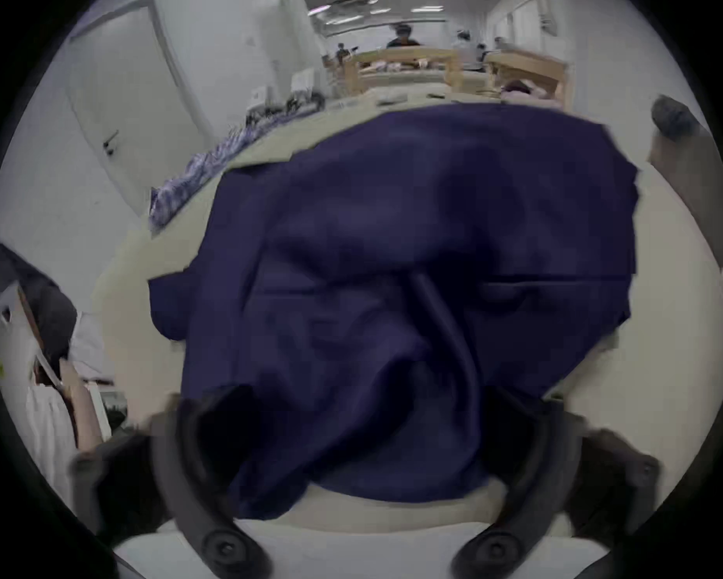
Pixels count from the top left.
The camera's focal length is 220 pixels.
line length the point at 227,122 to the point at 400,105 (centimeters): 194
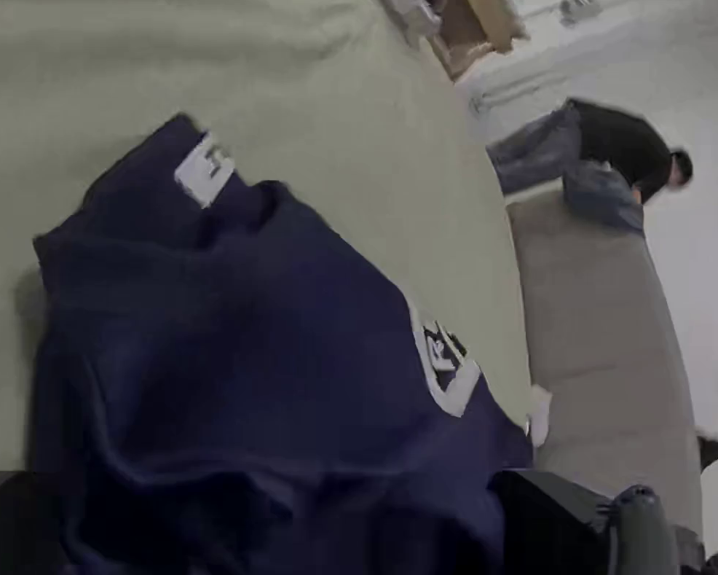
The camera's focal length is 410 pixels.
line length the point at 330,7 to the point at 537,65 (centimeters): 372
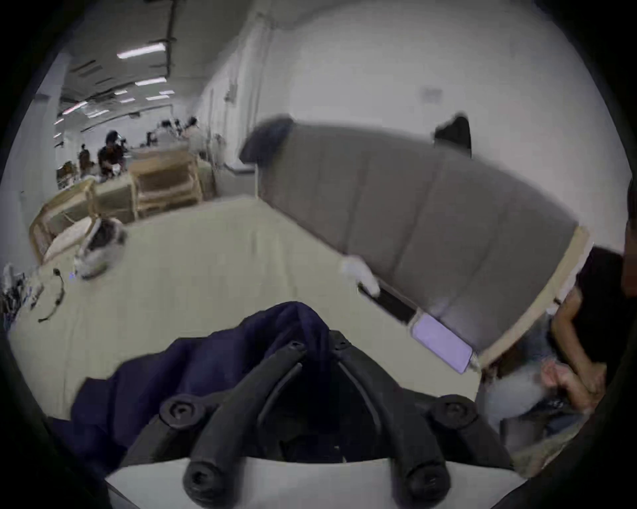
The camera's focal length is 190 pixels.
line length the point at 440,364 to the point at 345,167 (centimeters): 51
